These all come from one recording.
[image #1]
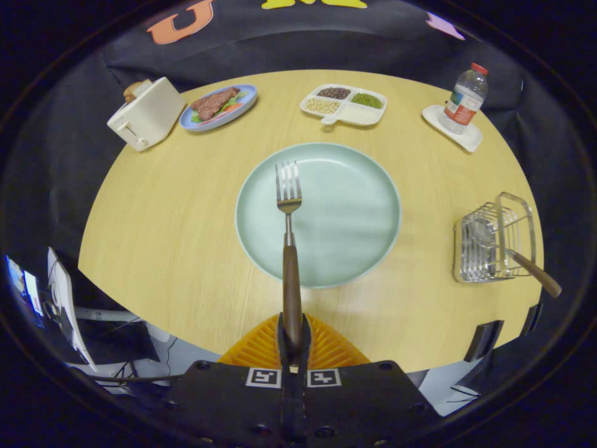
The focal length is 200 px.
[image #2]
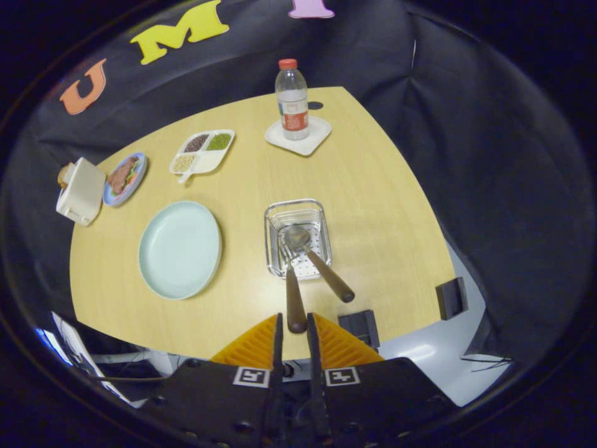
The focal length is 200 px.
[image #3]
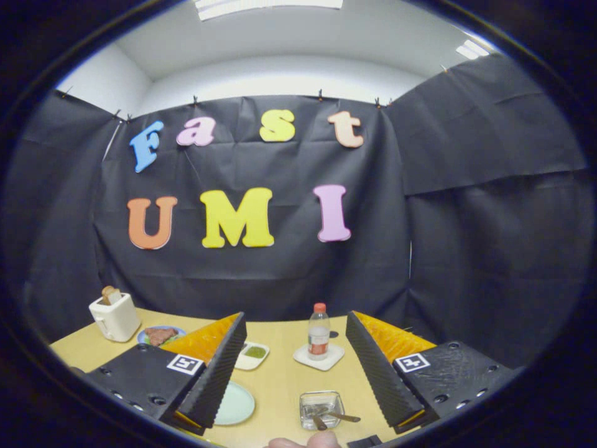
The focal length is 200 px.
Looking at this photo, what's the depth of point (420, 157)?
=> 0.858 meters
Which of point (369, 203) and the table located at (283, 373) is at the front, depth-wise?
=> The table located at (283, 373)
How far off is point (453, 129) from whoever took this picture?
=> 0.608 meters
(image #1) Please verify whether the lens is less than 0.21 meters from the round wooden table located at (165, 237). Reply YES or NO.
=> NO
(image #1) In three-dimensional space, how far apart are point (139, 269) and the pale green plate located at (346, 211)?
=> 0.367 meters
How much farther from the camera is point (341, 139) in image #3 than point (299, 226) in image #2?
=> 0.756 meters
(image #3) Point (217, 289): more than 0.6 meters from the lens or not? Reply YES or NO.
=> YES
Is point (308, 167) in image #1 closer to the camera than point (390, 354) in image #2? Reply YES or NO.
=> YES
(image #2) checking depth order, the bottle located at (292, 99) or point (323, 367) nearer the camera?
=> Point (323, 367)
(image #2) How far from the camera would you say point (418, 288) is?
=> 0.275 meters
